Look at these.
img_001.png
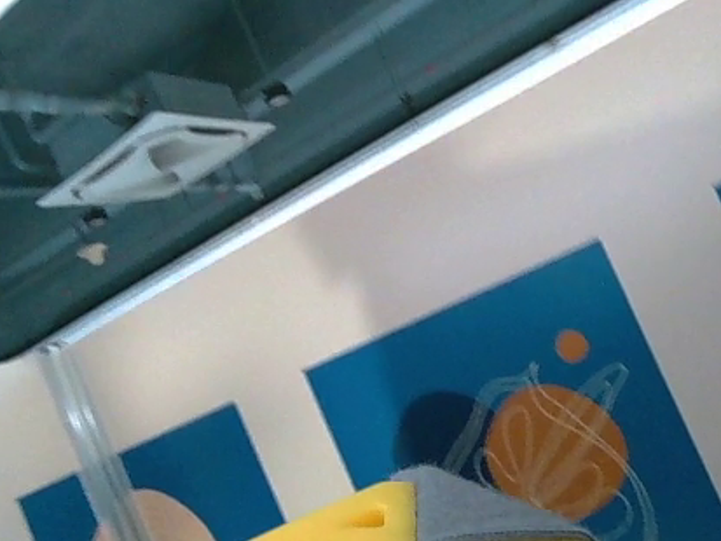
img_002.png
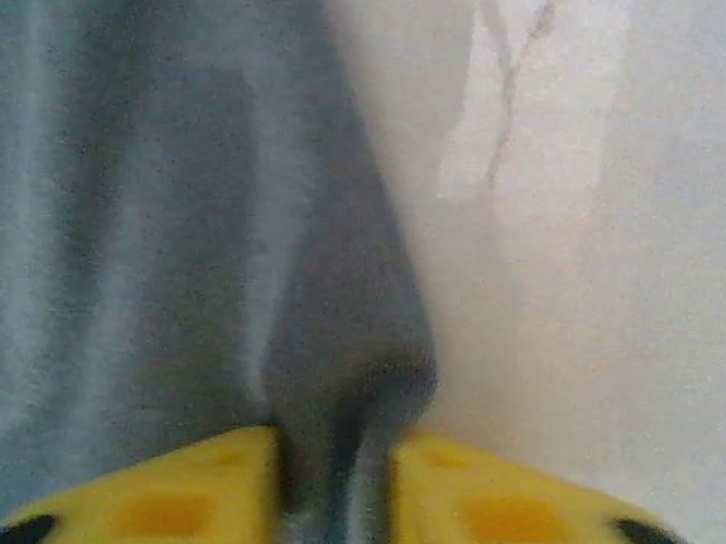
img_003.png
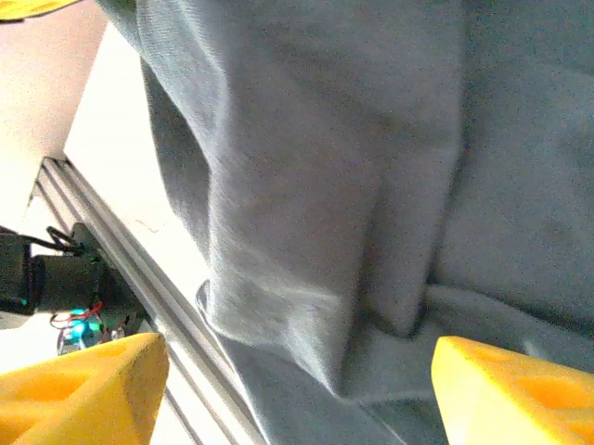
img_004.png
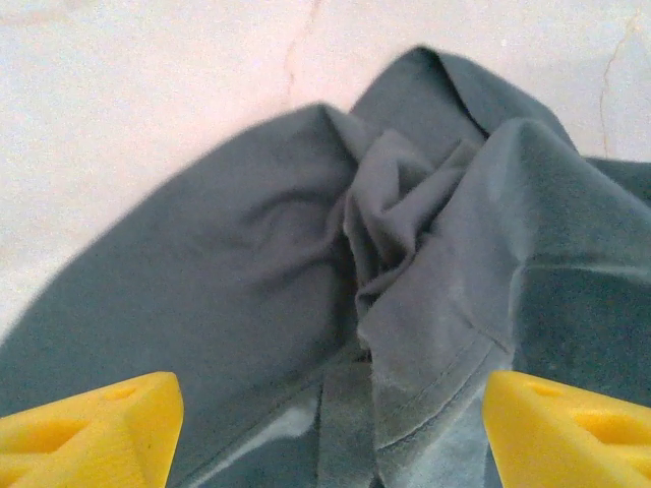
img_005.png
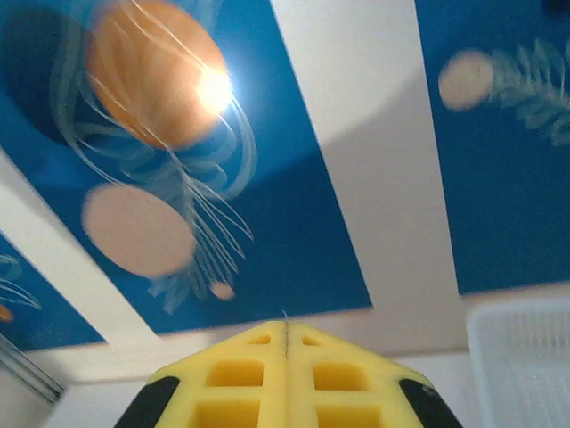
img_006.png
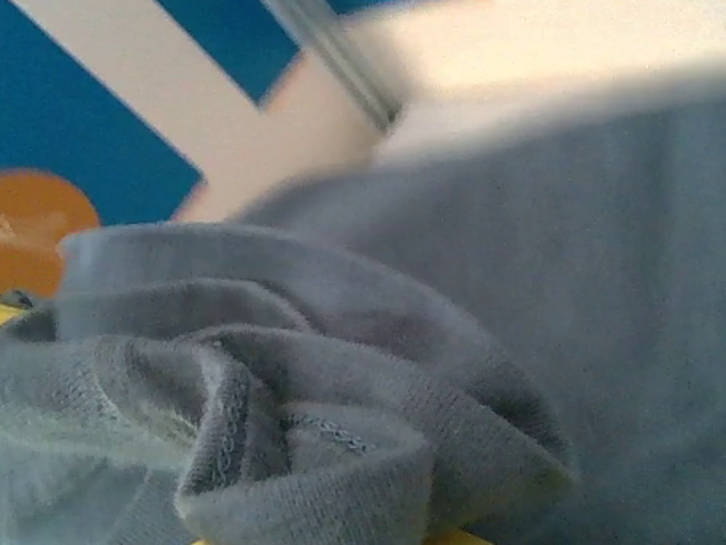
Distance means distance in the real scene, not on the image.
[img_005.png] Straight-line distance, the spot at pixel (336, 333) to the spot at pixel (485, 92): 418 millimetres.
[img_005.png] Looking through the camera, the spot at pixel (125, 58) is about 380 millimetres away.
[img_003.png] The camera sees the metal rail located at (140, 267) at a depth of 370 millimetres.
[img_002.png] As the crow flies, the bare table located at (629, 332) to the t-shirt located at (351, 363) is 41 millimetres.
